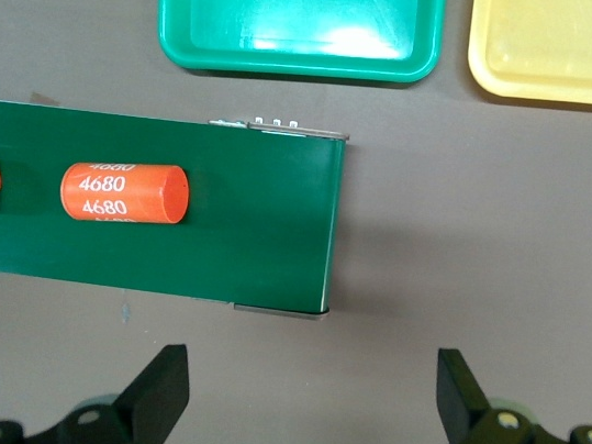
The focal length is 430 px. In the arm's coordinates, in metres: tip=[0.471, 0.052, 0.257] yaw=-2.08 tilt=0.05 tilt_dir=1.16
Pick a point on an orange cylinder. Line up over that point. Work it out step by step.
Orange cylinder: at (98, 191)
Spot straight below the gripper: (344, 232)
Gap right in the picture: about -0.181 m
Gap up in the picture: about 0.051 m
Picture right, in the arm's axes = (cos(yaw), sin(yaw)) = (cos(-2.08), sin(-2.08)) = (-0.487, -0.873)
Picture up, in the arm's axes = (-sin(yaw), cos(yaw)) = (0.873, -0.487)
Move = gap right * picture right + gap up * picture up = -0.181 * (-0.487, -0.873) + 0.051 * (0.873, -0.487) = (0.133, 0.133) m
New position = tip + move = (0.471, 0.052) + (0.133, 0.133) = (0.604, 0.185) m
Distance to move = sqrt(0.133^2 + 0.133^2) = 0.188 m
Lined up already (within 0.02 m)? 0.188 >= 0.02, so no
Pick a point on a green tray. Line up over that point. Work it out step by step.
Green tray: at (331, 7)
Spot straight below the gripper: (344, 232)
Gap right in the picture: about -0.010 m
Gap up in the picture: about 0.212 m
Picture right, in the arm's axes = (cos(yaw), sin(yaw)) = (cos(-2.08), sin(-2.08)) = (-0.487, -0.873)
Picture up, in the arm's axes = (-sin(yaw), cos(yaw)) = (0.873, -0.487)
Move = gap right * picture right + gap up * picture up = -0.010 * (-0.487, -0.873) + 0.212 * (0.873, -0.487) = (0.190, -0.095) m
New position = tip + move = (0.471, 0.052) + (0.190, -0.095) = (0.661, -0.043) m
Distance to move = sqrt(0.190^2 + (-0.095)^2) = 0.212 m
Lined up already (within 0.02 m)? 0.212 >= 0.02, so no
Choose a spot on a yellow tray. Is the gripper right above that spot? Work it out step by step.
Yellow tray: at (581, 20)
Spot straight below the gripper: (344, 232)
Gap right in the picture: about 0.218 m
Gap up in the picture: about 0.195 m
Picture right, in the arm's axes = (cos(yaw), sin(yaw)) = (cos(-2.08), sin(-2.08)) = (-0.487, -0.873)
Picture up, in the arm's axes = (-sin(yaw), cos(yaw)) = (0.873, -0.487)
Move = gap right * picture right + gap up * picture up = 0.218 * (-0.487, -0.873) + 0.195 * (0.873, -0.487) = (0.064, -0.285) m
New position = tip + move = (0.471, 0.052) + (0.064, -0.285) = (0.535, -0.233) m
Distance to move = sqrt(0.064^2 + (-0.285)^2) = 0.292 m
Lined up (within 0.02 m)? 0.292 >= 0.02, so no
